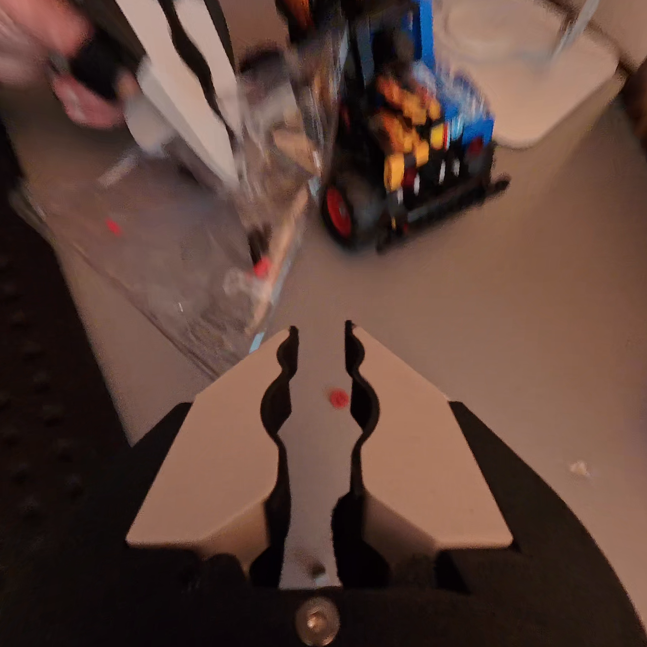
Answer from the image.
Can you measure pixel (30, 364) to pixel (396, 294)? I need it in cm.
Somewhere around 23.1 cm.

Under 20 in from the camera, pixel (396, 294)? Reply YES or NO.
YES

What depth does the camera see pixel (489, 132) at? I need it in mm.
I'd say 235 mm.

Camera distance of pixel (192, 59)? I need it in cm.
It's 22.3 cm away.

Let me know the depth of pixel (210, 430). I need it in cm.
8.2 cm or so.

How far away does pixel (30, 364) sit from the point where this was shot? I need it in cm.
That's 21.1 cm.

